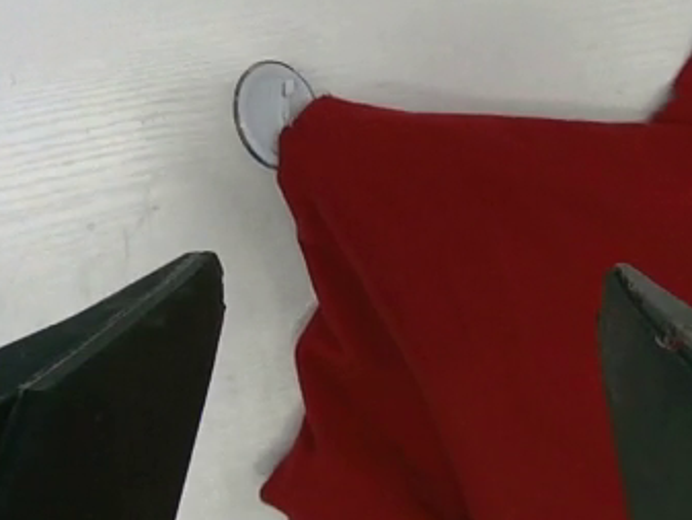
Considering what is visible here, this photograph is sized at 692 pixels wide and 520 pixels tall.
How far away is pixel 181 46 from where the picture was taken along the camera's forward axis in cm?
34.5

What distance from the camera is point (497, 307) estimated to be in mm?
379

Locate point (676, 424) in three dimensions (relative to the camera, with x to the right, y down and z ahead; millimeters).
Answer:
(41, 20, 97)

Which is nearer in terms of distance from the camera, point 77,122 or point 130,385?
point 130,385

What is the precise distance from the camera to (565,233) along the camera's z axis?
0.38m

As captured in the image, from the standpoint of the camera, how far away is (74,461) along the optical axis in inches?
3.85

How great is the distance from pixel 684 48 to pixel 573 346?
0.15 m

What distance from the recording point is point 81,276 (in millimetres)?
354

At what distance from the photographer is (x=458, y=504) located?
39.1 cm

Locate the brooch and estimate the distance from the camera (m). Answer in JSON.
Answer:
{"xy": [270, 114], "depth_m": 0.353}

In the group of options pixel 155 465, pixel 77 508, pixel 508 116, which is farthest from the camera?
pixel 508 116

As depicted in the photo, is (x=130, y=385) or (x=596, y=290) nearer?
(x=130, y=385)

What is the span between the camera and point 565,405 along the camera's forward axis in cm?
39.1

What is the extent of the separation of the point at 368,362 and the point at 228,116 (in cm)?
12.6

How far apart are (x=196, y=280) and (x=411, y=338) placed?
0.804 ft

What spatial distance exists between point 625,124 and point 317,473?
217 millimetres

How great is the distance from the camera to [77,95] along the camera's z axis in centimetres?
34.3

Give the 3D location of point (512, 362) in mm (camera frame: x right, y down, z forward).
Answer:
(80, 48, 384)
